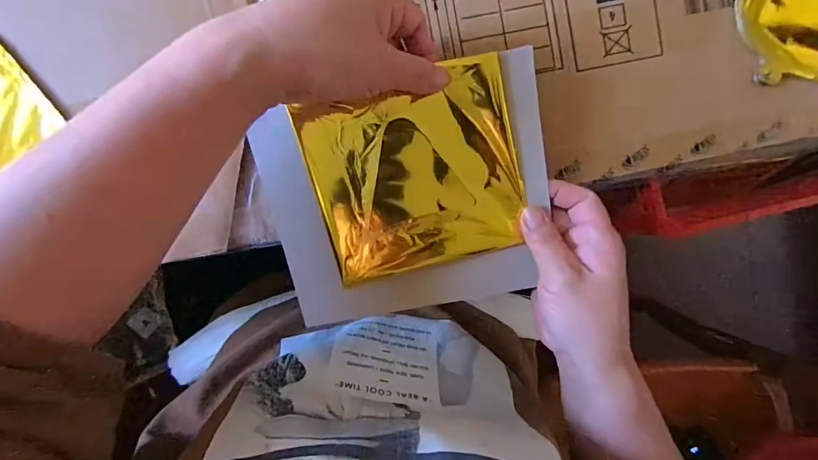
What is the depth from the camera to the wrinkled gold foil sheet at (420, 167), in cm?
28.4
